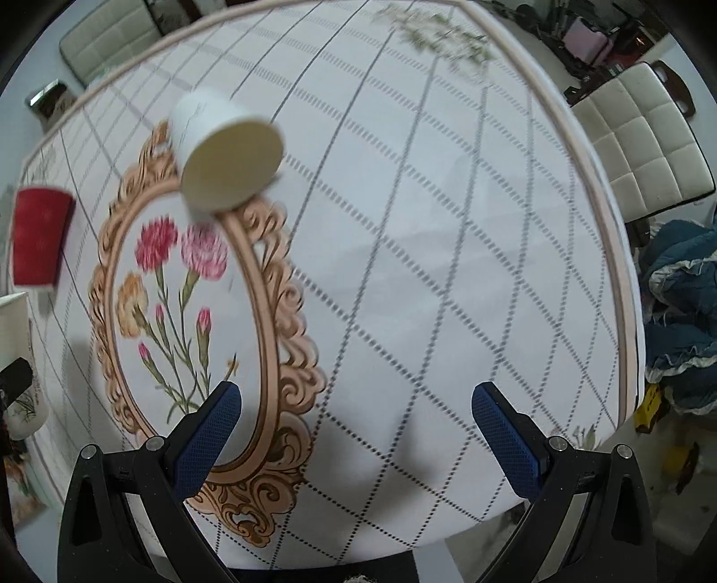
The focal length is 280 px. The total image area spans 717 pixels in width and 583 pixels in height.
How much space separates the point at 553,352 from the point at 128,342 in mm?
364

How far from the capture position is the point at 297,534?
173mm

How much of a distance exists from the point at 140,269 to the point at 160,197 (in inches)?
2.52

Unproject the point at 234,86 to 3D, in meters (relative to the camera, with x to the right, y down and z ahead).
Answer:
(-0.119, -0.213, 0.187)

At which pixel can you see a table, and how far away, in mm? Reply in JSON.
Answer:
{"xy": [448, 269], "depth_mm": 189}

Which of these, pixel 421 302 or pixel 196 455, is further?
pixel 421 302

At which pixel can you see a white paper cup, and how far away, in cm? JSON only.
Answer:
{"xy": [223, 153], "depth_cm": 13.1}

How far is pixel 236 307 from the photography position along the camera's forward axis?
181mm

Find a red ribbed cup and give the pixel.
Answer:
(38, 242)

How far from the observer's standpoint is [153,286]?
6.97 inches

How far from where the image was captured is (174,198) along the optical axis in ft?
0.593

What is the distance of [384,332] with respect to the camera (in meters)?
0.185

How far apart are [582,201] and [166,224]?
394 millimetres

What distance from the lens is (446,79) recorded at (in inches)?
7.80

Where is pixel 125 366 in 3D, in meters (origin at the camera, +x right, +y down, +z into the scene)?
(-0.200, 0.054, 0.172)

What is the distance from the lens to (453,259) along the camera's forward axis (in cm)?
18.9

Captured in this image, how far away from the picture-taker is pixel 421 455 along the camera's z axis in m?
0.182

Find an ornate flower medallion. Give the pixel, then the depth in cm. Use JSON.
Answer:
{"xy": [188, 314], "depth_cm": 17.8}

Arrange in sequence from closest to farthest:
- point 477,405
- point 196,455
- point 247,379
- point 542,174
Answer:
point 196,455
point 477,405
point 247,379
point 542,174

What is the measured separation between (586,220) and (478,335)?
7.22 inches

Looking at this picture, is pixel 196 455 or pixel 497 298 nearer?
pixel 196 455
